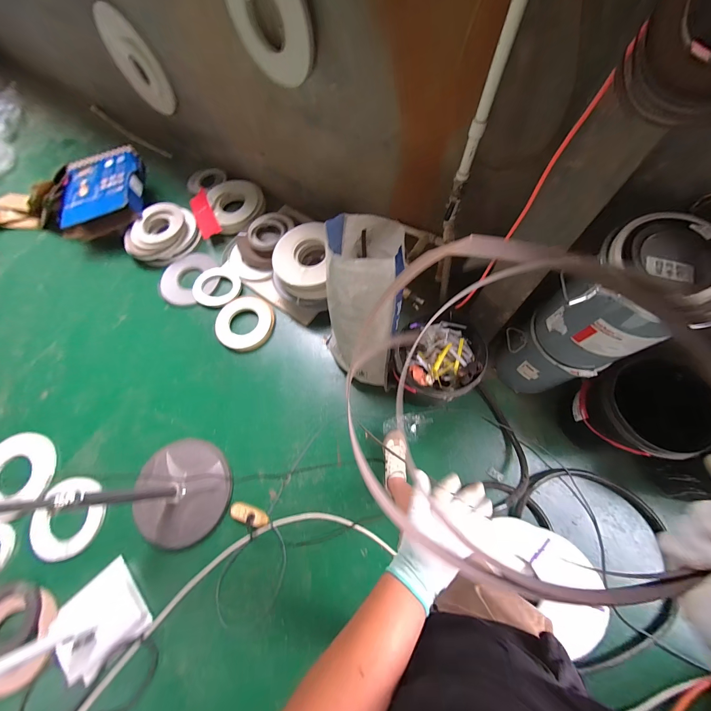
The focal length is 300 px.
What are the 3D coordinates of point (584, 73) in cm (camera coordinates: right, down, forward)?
(51.8, -63.9, 68.6)

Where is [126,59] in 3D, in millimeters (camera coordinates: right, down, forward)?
(-1235, -1594, 1635)

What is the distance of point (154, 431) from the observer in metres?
1.447

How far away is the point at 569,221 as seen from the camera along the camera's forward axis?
0.751 m

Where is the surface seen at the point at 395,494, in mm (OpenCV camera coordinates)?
(158, 548, 1194)

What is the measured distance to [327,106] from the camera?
1.221 meters

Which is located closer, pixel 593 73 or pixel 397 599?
pixel 397 599

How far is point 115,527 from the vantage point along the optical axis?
1.327m

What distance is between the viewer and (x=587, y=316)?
818 millimetres

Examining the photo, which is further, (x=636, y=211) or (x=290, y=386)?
(x=290, y=386)

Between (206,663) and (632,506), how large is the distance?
1738mm

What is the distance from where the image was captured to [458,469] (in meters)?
1.301

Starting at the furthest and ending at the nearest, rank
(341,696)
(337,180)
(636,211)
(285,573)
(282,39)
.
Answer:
(337,180) → (285,573) → (282,39) → (636,211) → (341,696)

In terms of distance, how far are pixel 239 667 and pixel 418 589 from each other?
125.4 cm

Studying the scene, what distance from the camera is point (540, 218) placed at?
2.560 ft

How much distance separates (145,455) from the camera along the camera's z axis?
1.417 meters

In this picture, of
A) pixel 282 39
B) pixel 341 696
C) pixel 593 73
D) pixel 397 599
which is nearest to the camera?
pixel 341 696

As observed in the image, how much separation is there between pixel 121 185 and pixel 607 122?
2170 millimetres

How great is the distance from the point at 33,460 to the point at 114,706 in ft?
3.501

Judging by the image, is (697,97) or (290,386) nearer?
(697,97)

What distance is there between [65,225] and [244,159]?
1099 millimetres

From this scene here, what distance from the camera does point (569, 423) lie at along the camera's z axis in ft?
4.340

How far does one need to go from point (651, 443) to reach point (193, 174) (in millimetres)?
2672
